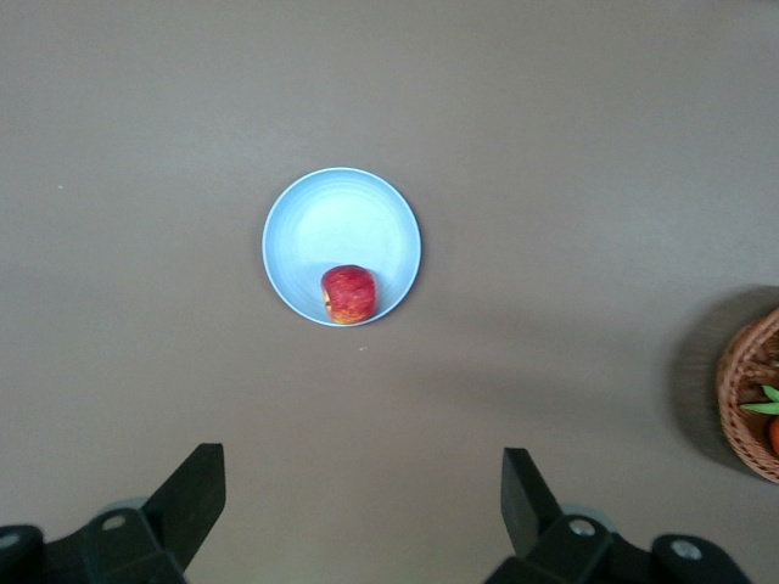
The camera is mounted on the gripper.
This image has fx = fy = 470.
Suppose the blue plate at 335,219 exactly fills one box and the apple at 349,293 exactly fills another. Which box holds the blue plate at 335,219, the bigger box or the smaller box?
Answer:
the bigger box
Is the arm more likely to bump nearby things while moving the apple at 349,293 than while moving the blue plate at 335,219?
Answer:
no
